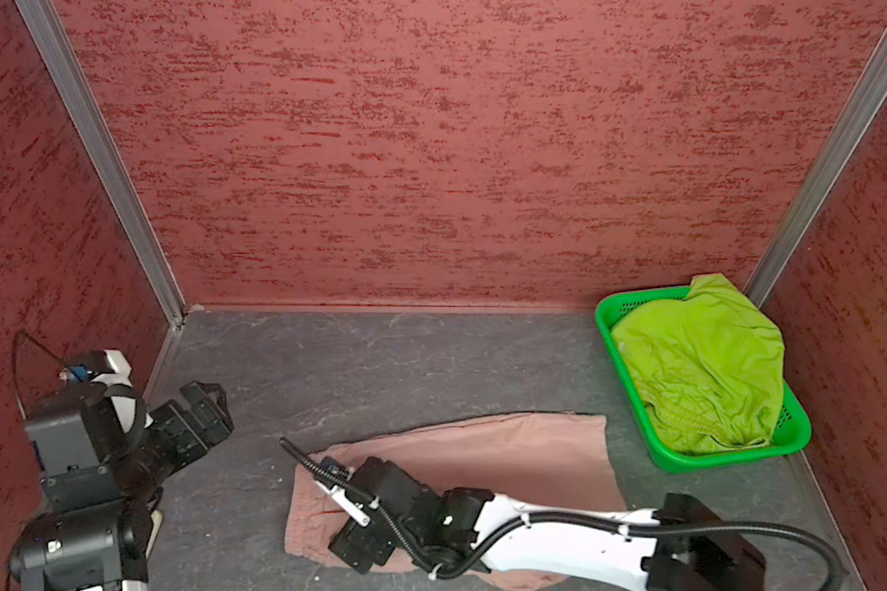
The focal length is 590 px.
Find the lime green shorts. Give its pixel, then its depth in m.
(697, 364), 1.088 m
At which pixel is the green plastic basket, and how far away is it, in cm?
(612, 310), 113.0 cm
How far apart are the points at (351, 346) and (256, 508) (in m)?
0.369
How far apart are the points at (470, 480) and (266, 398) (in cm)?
40.4
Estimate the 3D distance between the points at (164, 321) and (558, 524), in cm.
101.8
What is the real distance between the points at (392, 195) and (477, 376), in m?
0.363
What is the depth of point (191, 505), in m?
0.957
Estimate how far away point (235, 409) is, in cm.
110.4
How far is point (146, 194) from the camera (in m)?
1.053
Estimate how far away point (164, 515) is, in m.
0.939
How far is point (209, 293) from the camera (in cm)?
124.3
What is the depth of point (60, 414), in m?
0.458
